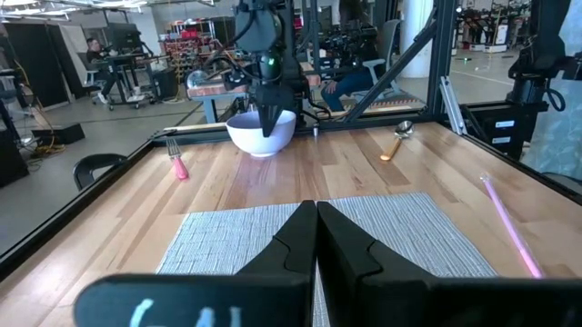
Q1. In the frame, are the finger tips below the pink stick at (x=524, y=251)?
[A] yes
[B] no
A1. B

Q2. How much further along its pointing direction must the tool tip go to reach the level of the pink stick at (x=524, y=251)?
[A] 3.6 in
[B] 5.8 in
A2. B

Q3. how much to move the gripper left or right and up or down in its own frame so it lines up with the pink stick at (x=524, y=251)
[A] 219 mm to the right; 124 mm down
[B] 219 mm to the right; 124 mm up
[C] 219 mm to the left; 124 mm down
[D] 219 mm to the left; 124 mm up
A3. A

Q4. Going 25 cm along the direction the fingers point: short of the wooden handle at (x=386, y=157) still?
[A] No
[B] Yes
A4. B

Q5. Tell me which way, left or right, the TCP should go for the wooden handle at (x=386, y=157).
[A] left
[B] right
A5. B

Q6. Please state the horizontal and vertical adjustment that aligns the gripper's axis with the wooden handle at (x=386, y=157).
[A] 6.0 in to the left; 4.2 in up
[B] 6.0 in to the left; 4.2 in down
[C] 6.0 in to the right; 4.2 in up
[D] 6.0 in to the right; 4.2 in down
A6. D

